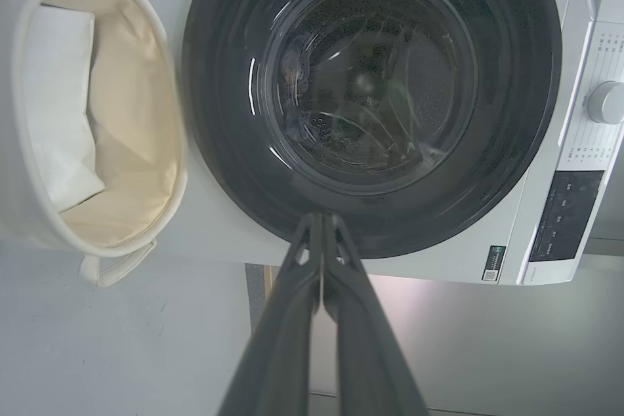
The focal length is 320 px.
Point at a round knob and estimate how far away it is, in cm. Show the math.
Position in the image: (609, 102)
Endpoints: (604, 123), (611, 80)
Span in pixels = √((611 − 604)² + (123 − 80)²) = 44 px
Physical span ≈ 5.8 cm
Depth = focal length × physical span / span in pixels = 320 × 5.8 / 44 = 42.2 cm
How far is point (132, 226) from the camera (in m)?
0.382
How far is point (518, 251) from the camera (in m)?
0.519
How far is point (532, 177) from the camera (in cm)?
46.8
